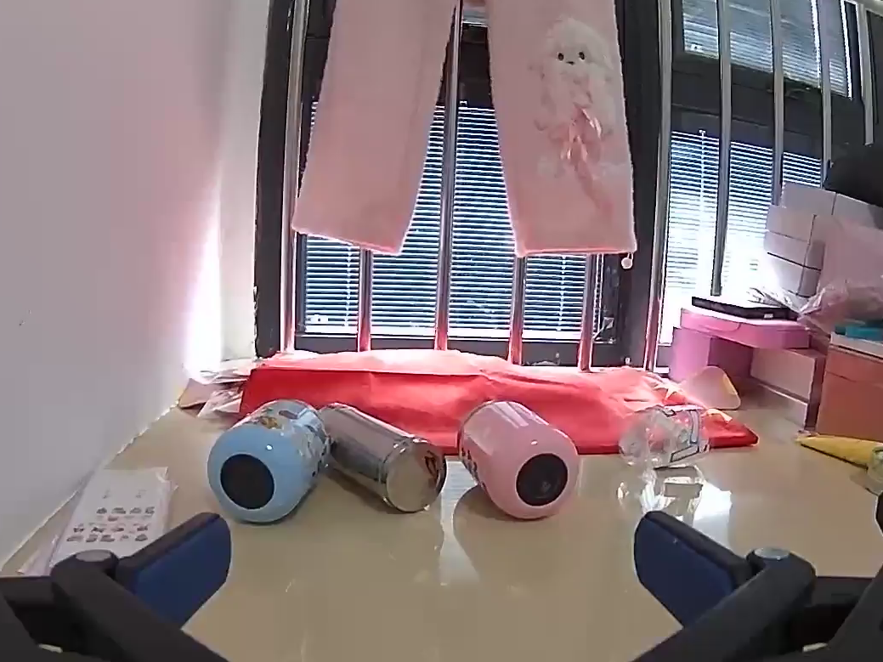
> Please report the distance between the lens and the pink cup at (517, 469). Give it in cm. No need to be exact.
approximately 51 cm
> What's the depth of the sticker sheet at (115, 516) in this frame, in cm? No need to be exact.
approximately 47 cm
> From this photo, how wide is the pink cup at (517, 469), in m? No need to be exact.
approximately 0.08 m
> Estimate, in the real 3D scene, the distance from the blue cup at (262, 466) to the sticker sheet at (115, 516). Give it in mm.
approximately 140 mm
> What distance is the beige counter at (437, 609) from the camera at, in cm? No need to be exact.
approximately 39 cm
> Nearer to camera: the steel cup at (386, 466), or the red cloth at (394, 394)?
the steel cup
